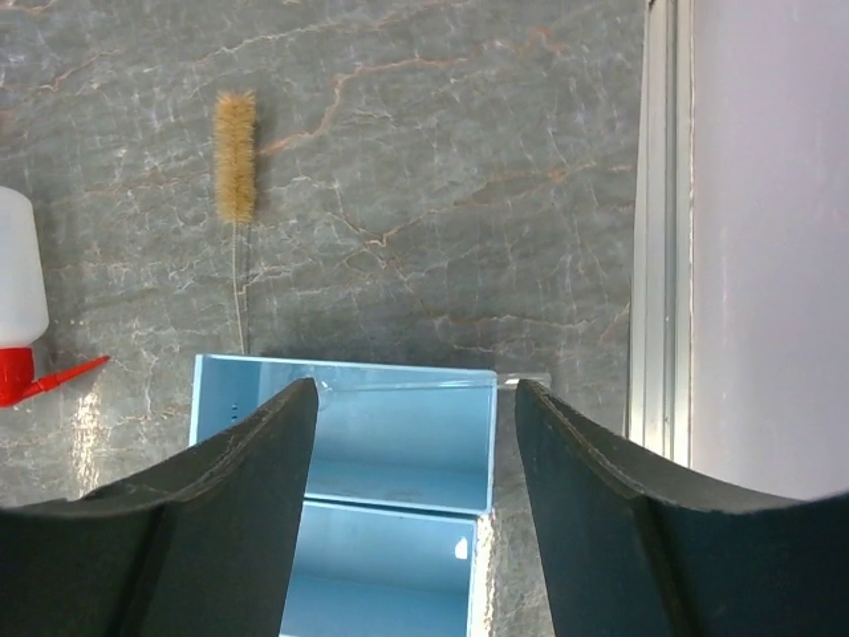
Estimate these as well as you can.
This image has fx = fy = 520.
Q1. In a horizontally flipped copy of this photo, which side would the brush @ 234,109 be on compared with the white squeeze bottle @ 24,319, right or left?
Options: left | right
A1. left

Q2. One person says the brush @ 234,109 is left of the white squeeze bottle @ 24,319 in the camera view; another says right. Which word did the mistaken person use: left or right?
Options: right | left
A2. left

